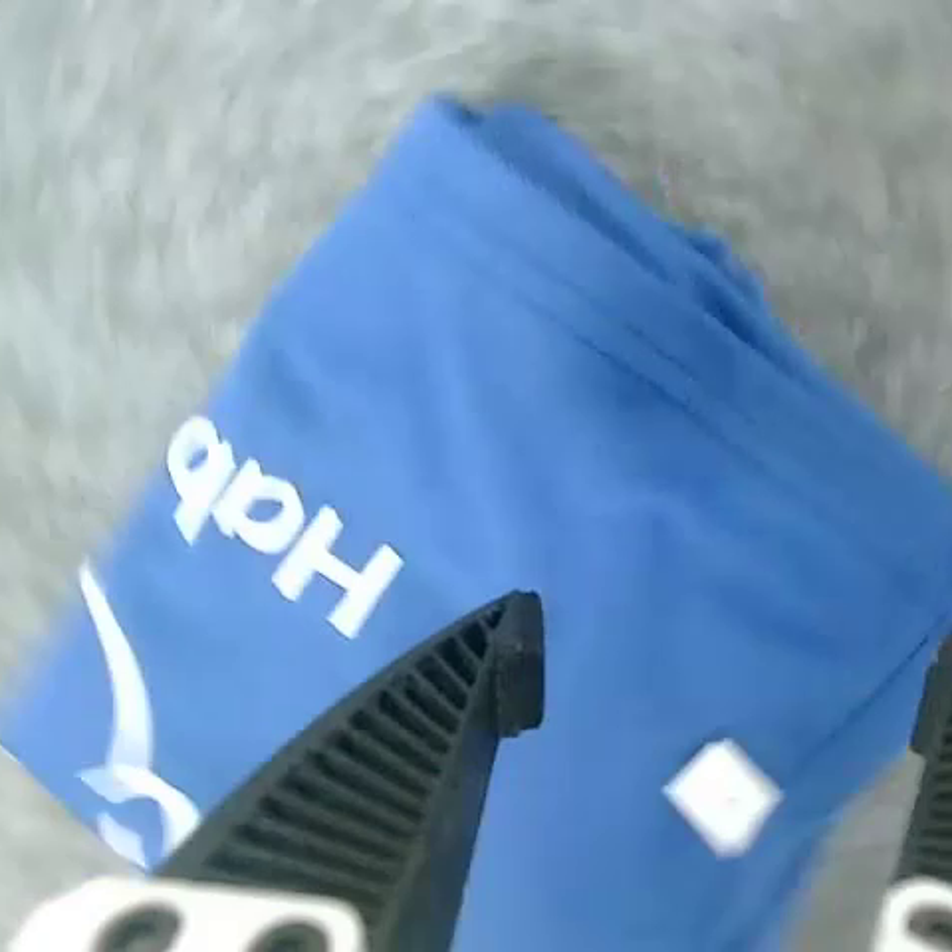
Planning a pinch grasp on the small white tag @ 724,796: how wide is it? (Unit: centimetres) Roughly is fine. About 2 centimetres
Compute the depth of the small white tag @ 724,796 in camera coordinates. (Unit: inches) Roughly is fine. About 7 inches
